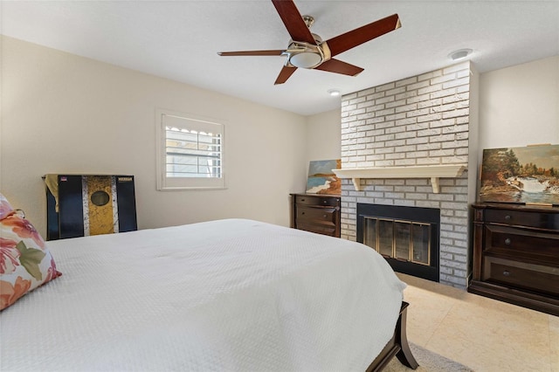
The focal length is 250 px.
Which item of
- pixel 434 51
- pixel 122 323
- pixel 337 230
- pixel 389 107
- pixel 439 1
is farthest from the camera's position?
pixel 337 230

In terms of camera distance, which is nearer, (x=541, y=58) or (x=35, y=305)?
(x=35, y=305)

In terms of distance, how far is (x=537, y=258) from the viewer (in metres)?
2.26

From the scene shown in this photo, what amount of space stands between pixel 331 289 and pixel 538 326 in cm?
213

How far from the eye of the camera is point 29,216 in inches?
88.4

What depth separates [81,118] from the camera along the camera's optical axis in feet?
8.14

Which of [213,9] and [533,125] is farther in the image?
[533,125]

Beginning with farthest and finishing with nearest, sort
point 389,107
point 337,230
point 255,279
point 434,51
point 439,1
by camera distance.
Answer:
point 337,230 > point 389,107 > point 434,51 > point 439,1 > point 255,279

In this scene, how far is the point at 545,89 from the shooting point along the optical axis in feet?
8.34

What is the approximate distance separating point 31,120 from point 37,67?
1.62 feet

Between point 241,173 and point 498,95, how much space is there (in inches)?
131

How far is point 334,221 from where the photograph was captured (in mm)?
3809

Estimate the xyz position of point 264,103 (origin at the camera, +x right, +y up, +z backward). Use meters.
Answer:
(-0.25, 1.34, -4.01)

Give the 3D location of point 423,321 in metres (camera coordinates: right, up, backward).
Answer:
(1.19, -1.13, -2.05)

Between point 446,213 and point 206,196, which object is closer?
point 446,213

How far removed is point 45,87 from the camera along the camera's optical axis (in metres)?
2.30

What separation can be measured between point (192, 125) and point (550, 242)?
3.93m

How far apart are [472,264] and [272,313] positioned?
2.75 m

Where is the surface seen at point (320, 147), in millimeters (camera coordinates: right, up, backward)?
(761, 728, -4641)

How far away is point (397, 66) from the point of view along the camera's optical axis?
8.83ft

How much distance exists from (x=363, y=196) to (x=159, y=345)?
10.4ft

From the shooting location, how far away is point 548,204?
2.38 meters

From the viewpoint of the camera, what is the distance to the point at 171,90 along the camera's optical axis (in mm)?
3059
